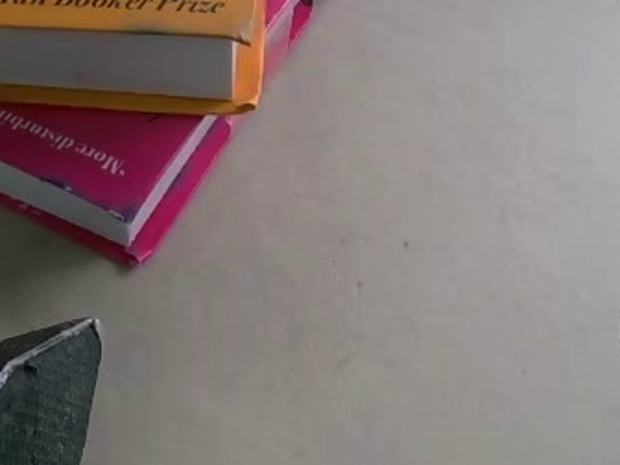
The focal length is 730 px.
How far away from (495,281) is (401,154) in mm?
49

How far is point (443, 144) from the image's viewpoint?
0.229m

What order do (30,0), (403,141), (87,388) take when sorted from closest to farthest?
(87,388) → (30,0) → (403,141)

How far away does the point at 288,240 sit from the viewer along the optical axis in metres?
0.201

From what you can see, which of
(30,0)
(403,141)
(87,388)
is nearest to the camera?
(87,388)

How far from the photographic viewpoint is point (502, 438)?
0.177m

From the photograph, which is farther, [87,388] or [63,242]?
[63,242]

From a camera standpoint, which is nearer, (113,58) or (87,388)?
(87,388)

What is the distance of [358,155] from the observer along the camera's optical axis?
0.725 feet

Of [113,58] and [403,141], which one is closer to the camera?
[113,58]

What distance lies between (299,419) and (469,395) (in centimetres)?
4.3

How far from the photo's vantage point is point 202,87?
17.7cm

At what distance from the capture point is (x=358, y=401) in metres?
0.179

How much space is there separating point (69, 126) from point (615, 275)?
15.4 centimetres

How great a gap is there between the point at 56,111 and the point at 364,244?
0.288ft

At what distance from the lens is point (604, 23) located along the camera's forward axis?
27.2 cm

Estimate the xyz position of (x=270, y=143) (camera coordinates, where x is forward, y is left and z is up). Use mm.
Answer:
(218, 12, 27)

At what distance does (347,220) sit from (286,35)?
6.5cm

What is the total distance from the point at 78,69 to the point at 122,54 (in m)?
0.012

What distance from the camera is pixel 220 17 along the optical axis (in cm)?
16.7

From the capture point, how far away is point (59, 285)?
0.600 feet

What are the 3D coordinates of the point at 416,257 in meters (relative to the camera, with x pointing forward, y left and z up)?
(0.204, -0.029, -0.007)

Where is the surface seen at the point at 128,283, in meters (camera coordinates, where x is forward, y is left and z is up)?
(0.186, 0.047, -0.013)
